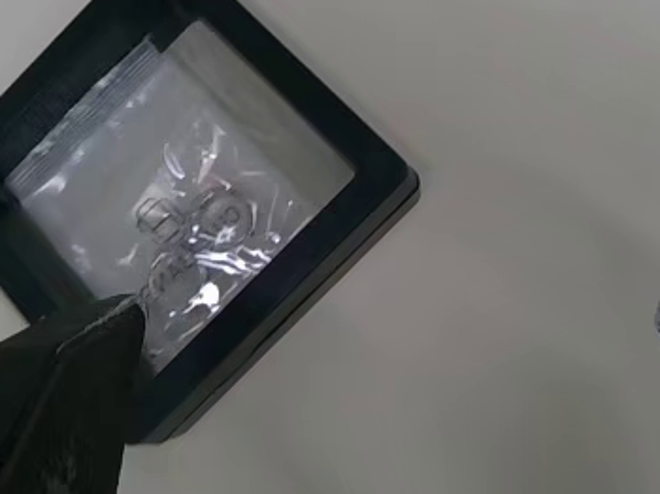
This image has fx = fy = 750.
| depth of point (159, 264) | 15.5cm |
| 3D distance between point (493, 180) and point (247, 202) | 4.9cm |
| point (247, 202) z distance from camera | 15.3cm |
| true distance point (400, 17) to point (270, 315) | 6.7cm |
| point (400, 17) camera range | 15.2cm |
